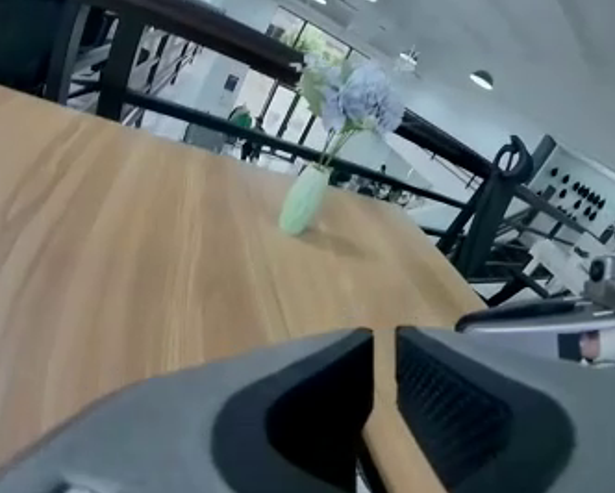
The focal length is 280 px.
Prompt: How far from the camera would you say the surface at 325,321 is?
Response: 379 mm

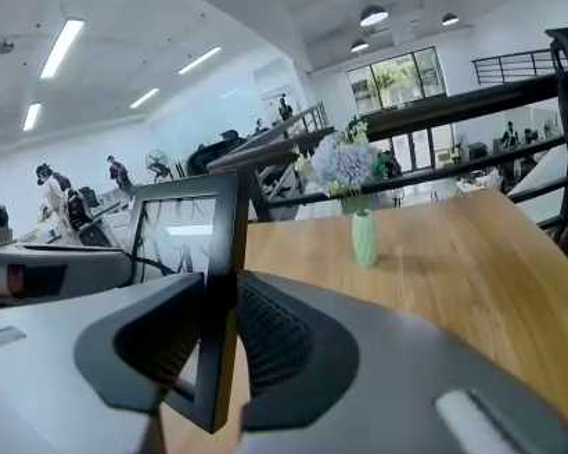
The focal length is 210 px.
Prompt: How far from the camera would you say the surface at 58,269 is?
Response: 84 mm

